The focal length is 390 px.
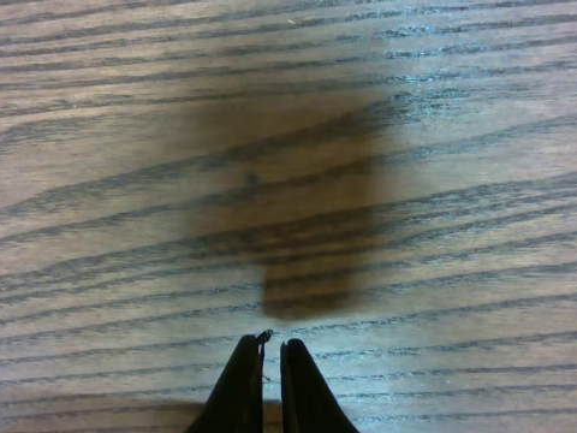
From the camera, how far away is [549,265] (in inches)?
3.86

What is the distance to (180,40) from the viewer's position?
96mm

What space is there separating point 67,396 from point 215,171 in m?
0.090

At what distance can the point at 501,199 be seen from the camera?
9.6cm

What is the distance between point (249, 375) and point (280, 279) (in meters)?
0.035

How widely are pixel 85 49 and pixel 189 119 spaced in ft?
0.106

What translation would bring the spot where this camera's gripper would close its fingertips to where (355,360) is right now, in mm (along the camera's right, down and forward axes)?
(20, 6, 15)

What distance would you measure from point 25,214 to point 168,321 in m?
0.052

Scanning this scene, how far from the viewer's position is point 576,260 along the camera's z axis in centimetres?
9.7

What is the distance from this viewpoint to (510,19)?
8.7cm

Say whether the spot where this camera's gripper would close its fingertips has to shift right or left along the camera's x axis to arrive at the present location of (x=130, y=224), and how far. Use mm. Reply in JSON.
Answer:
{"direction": "left", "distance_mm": 43}

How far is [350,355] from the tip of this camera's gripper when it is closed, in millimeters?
25

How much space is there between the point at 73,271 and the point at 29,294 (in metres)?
0.018

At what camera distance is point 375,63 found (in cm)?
9.2

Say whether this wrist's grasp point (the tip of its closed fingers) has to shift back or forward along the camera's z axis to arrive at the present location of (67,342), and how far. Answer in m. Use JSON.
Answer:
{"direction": "forward", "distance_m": 0.025}

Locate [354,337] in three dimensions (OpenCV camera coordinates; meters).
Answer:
(0.018, 0.033, 0.108)

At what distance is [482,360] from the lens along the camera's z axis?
10.6 cm

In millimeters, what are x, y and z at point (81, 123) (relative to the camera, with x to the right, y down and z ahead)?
(-56, -25, 104)

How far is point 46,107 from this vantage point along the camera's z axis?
0.340ft

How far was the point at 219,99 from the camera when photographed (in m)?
0.098

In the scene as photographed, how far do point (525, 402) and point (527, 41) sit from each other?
0.093 m

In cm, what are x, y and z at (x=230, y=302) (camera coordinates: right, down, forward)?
(-1.7, 2.4, 11.0)
